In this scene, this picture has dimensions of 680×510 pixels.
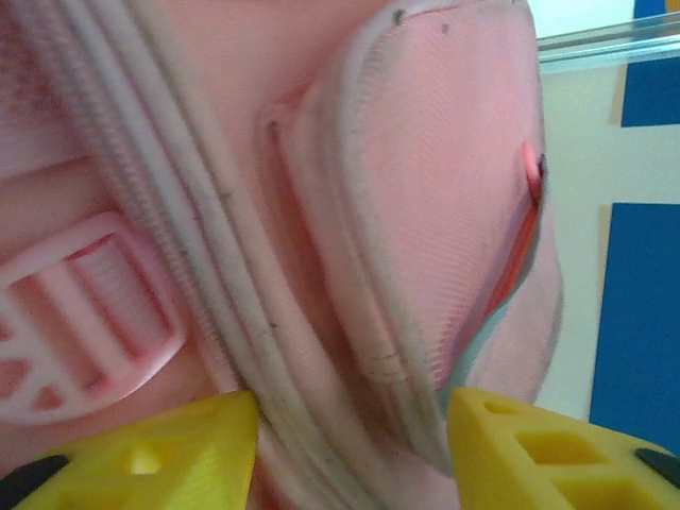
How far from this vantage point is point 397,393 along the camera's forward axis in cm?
9.6

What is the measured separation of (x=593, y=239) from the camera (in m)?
0.573

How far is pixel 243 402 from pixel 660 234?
0.630m

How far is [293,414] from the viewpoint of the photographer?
3.39 inches

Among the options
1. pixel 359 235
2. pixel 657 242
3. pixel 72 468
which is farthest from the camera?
pixel 657 242

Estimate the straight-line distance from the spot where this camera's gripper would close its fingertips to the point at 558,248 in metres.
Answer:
0.587

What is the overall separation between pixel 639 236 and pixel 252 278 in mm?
625

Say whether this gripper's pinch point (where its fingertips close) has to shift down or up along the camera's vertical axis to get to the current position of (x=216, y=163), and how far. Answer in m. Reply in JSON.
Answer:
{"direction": "up", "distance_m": 0.051}

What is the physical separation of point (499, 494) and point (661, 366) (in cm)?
59.0

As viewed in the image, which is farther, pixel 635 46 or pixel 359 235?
pixel 635 46

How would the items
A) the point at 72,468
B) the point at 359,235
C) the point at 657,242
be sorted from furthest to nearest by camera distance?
the point at 657,242
the point at 359,235
the point at 72,468

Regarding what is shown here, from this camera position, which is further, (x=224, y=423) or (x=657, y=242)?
(x=657, y=242)

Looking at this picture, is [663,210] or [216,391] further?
[663,210]

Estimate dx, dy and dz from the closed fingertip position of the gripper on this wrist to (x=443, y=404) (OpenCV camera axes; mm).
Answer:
(24, 2, 8)

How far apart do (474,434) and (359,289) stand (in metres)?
0.035

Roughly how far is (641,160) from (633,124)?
0.055m

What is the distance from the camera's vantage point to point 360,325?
0.091 meters

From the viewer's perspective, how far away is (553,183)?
0.611m

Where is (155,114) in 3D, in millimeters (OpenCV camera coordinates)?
(-30, -23, 67)

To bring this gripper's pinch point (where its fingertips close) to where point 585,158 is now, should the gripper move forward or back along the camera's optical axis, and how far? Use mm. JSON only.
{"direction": "forward", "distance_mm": 503}

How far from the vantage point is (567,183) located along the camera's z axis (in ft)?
1.974

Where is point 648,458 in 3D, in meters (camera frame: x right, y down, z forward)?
(0.045, 0.030, 0.061)

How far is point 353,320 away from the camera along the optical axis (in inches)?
3.59

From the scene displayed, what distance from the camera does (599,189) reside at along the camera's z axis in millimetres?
580

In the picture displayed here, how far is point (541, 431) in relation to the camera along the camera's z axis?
7.0cm

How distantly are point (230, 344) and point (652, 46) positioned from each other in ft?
2.407

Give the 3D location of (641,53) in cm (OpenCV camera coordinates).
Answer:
(42.2, -28.2, 58.1)
